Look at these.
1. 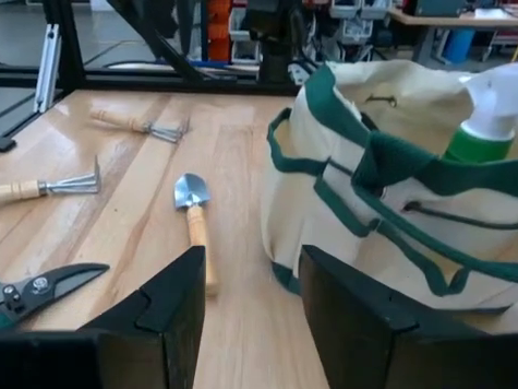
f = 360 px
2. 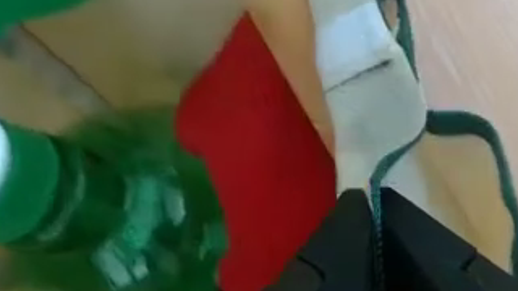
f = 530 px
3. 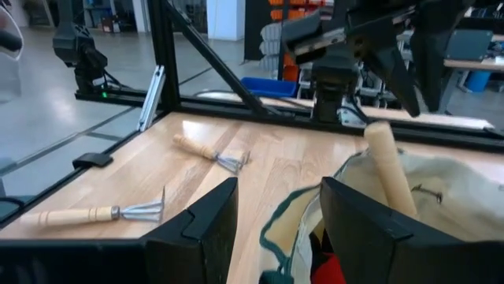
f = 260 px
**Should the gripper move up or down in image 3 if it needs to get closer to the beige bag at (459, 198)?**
down

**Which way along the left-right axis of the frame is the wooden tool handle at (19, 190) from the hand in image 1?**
left

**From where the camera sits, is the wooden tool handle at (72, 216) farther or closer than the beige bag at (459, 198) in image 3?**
farther

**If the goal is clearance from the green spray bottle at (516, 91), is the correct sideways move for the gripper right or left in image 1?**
left

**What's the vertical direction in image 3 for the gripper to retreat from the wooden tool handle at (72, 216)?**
up

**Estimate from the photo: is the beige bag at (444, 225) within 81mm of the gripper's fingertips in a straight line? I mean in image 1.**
No

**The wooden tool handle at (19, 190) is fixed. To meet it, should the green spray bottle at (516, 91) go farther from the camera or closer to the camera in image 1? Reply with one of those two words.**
farther

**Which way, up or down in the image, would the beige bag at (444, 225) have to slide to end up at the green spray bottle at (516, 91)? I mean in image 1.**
up

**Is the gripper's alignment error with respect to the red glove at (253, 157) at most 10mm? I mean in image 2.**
No

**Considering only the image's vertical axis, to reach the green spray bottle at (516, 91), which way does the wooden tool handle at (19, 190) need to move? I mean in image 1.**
up

